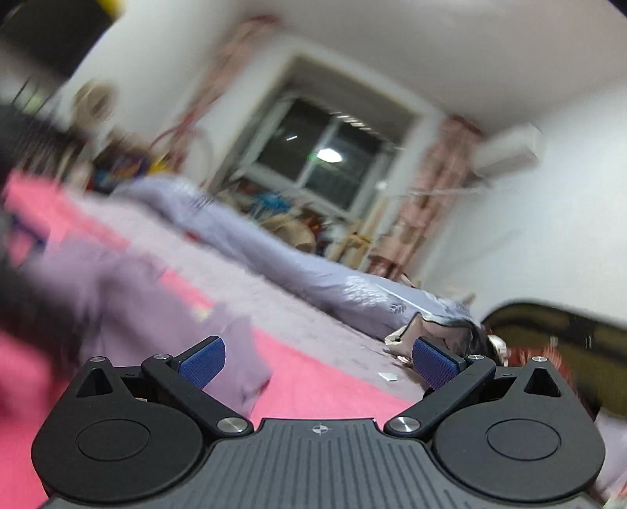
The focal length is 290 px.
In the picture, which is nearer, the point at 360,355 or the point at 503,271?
the point at 360,355

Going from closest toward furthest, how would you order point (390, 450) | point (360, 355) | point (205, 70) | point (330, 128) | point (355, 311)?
point (390, 450) → point (360, 355) → point (355, 311) → point (205, 70) → point (330, 128)

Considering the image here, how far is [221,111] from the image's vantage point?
2.32 m

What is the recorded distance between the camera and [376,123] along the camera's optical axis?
119.54 inches

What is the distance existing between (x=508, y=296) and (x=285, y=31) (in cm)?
312.1

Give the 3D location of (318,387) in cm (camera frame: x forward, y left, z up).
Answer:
(41.4, 0.2, -17.4)

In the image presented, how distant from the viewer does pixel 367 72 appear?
2413 millimetres

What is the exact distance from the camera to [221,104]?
2311 millimetres

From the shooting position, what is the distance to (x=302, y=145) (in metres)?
3.18

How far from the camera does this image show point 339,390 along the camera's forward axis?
0.45m

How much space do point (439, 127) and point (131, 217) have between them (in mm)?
2816

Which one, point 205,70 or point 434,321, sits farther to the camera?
point 205,70

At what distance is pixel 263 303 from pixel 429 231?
2.04 meters

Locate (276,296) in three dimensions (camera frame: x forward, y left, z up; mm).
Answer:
(901, 133, -78)

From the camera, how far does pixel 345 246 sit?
2.54 m

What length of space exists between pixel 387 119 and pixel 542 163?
69.52 inches

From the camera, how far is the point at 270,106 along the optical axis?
282.5cm

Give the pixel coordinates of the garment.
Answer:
[129, 290]
